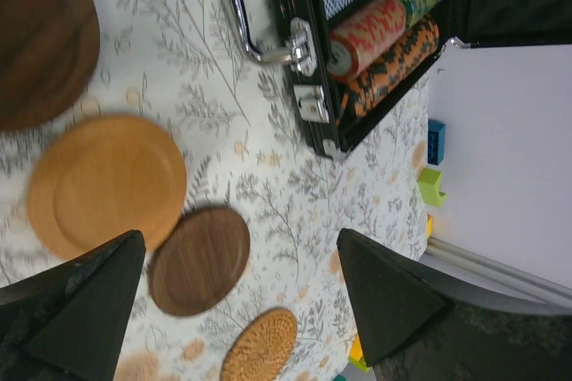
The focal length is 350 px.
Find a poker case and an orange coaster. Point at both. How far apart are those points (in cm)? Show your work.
Poker case: pixel (478, 23), depth ≈ 34.0 cm
Orange coaster: pixel (106, 186), depth ≈ 18.8 cm
Difference across the image ≈ 35.3 cm
Depth difference = 34.0 - 18.8 = 15.2 cm
Distance = √(difference across the image² + depth difference²) = √(35.3² + 15.2²) = 38.4 cm
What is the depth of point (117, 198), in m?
0.19
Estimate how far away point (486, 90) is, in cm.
42.2
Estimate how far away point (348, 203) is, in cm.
39.1
